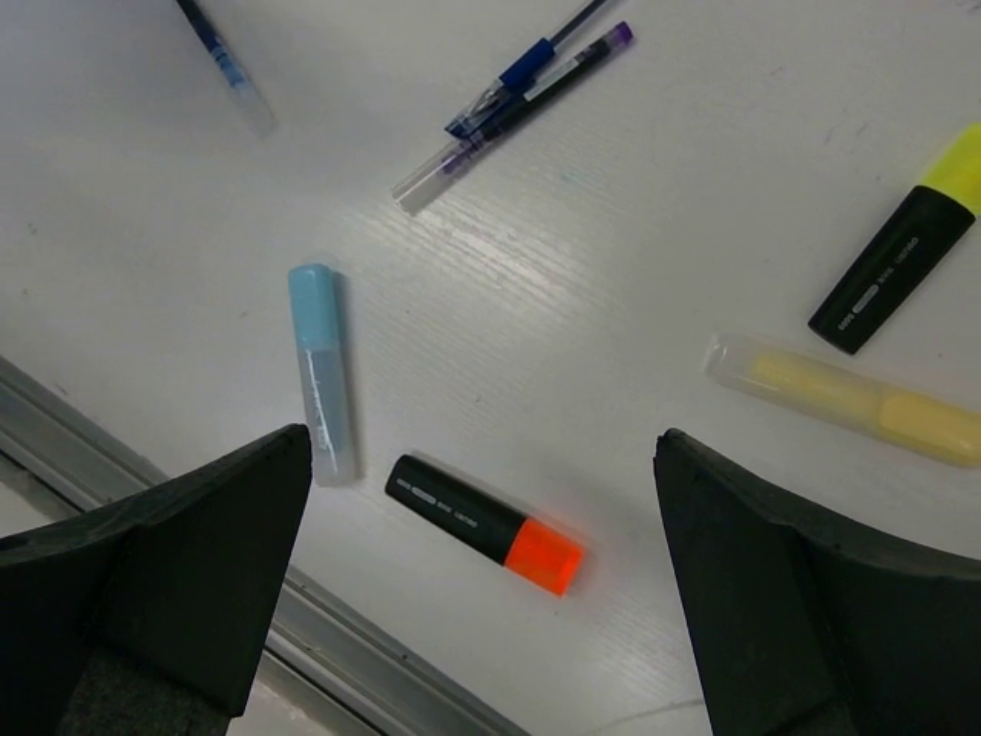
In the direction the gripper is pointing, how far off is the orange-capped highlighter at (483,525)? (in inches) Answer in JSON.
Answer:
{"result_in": 2}
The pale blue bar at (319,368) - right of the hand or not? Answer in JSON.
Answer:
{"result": false}
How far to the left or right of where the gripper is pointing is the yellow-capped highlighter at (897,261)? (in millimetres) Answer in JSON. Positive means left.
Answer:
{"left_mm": -173}
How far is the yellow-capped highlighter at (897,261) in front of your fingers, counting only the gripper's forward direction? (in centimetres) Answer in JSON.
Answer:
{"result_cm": 12}
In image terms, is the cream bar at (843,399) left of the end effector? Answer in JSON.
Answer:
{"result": false}
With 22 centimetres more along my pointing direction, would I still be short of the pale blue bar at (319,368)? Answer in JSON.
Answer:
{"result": false}
